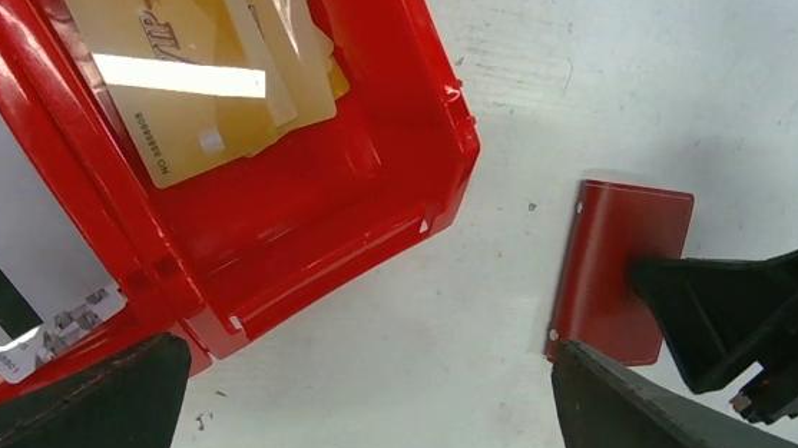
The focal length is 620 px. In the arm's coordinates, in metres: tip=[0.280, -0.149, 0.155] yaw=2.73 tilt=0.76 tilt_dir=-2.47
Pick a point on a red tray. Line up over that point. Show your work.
Red tray: pixel (224, 249)
Going straight down, the gripper lands at: (251, 251)
Error right in the picture: about -0.011 m
Error up in the picture: about 0.000 m
Picture right, in the arm's axes = (cos(yaw), sin(yaw)) = (cos(2.73), sin(2.73)) = (-0.916, 0.400)
Picture up, in the arm's axes = (-sin(yaw), cos(yaw)) = (-0.400, -0.916)
Move = error right * picture right + error up * picture up = -0.011 * (-0.916, 0.400) + 0.000 * (-0.400, -0.916) = (0.010, -0.004) m
Goal = tip + move = (0.280, -0.149) + (0.010, -0.004) = (0.290, -0.153) m
Distance to move = sqrt(0.010^2 + (-0.004)^2) = 0.011 m
Already lined up (within 0.02 m)? 0.011 < 0.02, so yes
